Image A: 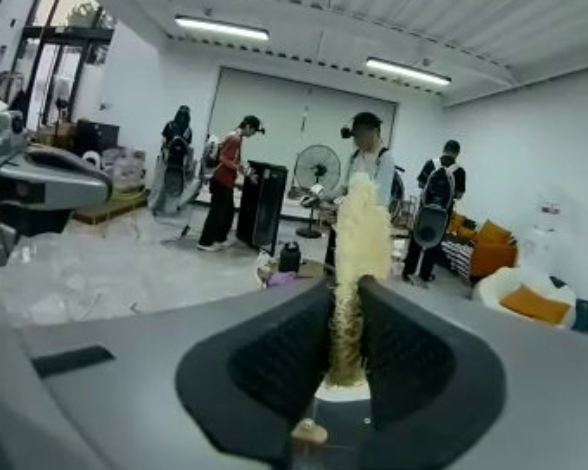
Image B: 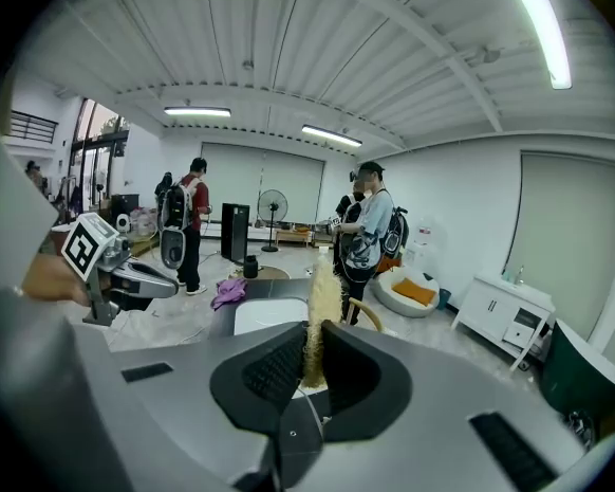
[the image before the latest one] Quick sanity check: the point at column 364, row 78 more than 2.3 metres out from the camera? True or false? true
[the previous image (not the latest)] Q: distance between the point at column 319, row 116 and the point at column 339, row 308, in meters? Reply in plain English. Straight-line distance, the point at column 319, row 116 to the point at column 339, row 308: 4.92 metres.
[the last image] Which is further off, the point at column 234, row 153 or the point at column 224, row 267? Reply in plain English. Between the point at column 234, row 153 and the point at column 224, row 267, the object deeper in the scene is the point at column 234, row 153.
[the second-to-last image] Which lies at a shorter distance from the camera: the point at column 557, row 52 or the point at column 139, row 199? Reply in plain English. Measured from the camera, the closer of the point at column 557, row 52 and the point at column 139, row 199 is the point at column 557, row 52.
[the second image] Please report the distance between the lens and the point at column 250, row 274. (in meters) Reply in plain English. Seen from the camera, the point at column 250, row 274 lies at a depth of 1.45 metres.
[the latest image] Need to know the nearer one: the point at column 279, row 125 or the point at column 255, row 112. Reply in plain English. Checking the point at column 279, row 125 against the point at column 255, row 112, the one with less depth is the point at column 255, row 112.
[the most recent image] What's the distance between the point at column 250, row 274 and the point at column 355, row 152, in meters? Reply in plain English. The distance from the point at column 250, row 274 to the point at column 355, row 152 is 4.38 metres.
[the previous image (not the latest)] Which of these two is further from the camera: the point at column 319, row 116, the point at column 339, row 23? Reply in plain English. Of the point at column 319, row 116 and the point at column 339, row 23, the one farther from the camera is the point at column 319, row 116.
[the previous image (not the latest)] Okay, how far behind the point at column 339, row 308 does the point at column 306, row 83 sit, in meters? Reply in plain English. Relative to the camera, the point at column 306, row 83 is deeper than the point at column 339, row 308 by 4.18 metres.
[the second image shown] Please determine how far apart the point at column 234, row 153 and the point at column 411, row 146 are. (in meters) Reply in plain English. The distance of the point at column 234, row 153 from the point at column 411, row 146 is about 4.33 metres.
